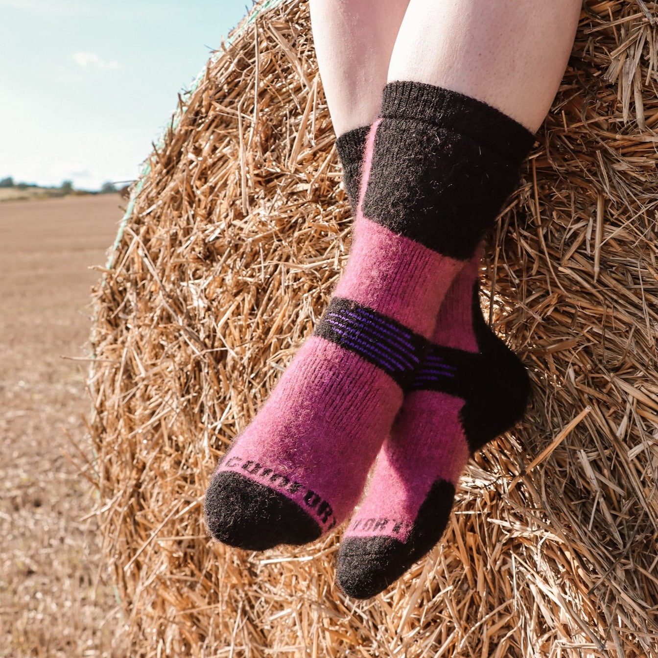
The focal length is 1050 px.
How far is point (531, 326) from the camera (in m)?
0.794
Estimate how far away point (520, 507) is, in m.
0.788
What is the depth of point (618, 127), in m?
0.740
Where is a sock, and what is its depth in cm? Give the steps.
Location: (369, 319)
Endpoints: (257, 549), (478, 102)
Size in the image = sqrt((478 - 257)^2 + (549 - 102)^2) = 499 px
Physical size: about 33.0 cm
Distance = focal length * physical size / size in the image = 1050 * 33.0 / 499 = 69.4 cm
